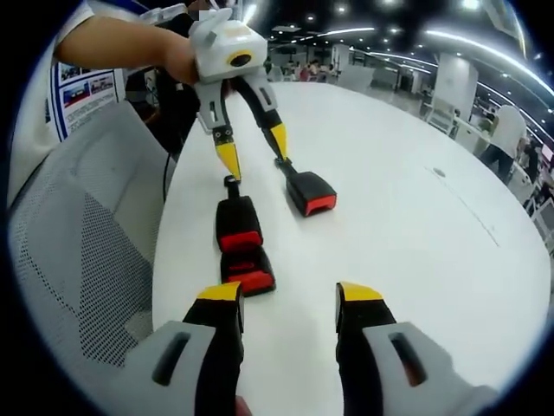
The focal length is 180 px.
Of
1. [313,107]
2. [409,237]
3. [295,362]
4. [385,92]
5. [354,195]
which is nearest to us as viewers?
[295,362]

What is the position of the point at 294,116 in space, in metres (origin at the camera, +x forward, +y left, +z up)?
(0.538, -0.041, 0.294)

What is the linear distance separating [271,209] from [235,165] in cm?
8.4

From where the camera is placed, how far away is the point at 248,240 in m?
0.188

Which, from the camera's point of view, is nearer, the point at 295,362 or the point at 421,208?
the point at 295,362

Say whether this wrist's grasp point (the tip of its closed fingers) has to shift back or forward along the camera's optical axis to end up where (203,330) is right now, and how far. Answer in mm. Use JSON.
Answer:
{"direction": "back", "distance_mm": 69}

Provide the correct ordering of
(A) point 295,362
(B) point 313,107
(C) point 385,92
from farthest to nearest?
(C) point 385,92 > (B) point 313,107 > (A) point 295,362

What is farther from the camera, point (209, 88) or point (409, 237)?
point (409, 237)

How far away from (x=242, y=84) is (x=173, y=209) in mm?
213

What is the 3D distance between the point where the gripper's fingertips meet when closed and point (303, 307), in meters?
0.056

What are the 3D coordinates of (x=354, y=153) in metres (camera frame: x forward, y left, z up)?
(0.375, -0.161, 0.121)

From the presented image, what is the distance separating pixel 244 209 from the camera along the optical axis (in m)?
0.212

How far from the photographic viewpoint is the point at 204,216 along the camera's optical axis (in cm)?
25.1

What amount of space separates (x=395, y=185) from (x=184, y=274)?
0.375m

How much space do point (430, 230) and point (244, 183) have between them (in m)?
0.334

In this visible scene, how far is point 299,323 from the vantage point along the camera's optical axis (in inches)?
5.93

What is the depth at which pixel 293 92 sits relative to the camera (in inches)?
34.24

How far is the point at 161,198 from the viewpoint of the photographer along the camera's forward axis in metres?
0.279

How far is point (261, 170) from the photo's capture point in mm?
336

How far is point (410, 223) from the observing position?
0.808 ft

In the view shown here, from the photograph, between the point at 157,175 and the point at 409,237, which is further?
the point at 157,175

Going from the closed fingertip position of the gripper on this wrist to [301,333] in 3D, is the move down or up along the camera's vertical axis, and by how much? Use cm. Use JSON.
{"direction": "down", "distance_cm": 5.6}

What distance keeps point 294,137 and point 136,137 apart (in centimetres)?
35.3

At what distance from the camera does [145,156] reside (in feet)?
0.873

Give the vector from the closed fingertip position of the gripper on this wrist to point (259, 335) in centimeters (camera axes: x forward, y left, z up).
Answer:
(1.5, 2.5, -5.8)

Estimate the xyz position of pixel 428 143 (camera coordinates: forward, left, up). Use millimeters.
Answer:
(473, -524, 232)

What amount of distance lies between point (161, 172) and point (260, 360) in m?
0.352
